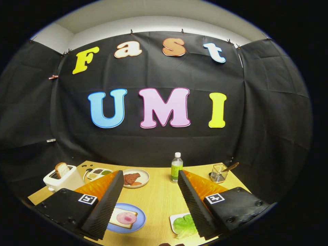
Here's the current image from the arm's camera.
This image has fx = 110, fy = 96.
(1) Is the surface at column 122, row 143 at less than 100 centimetres from the camera?
Solution: Yes.
(2) What's the depth to the surface at column 136, row 120 (centimetres)?
Solution: 74.3 centimetres.
(3) How far back from the lens is the surface at column 142, row 165 (centimetres)?
Solution: 77.7 centimetres.
